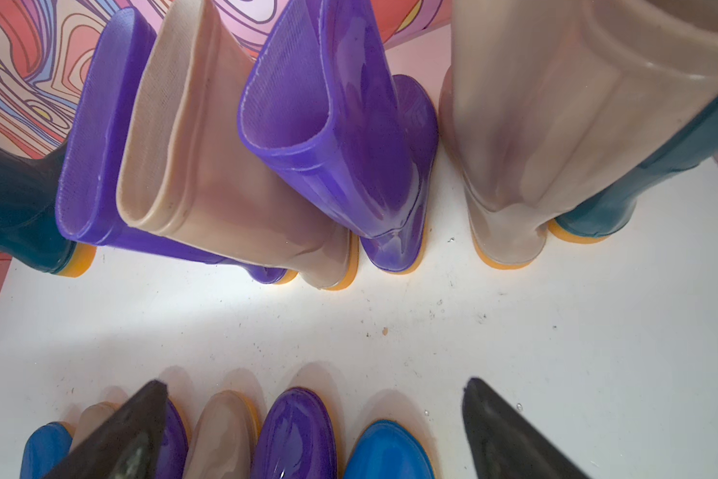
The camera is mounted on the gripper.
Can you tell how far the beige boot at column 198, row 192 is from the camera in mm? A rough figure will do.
Around 173mm.
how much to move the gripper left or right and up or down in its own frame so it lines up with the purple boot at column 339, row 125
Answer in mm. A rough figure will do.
Right by 8mm; up by 59mm.
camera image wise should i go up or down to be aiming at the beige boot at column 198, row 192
Up.
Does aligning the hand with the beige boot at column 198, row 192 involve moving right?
No.
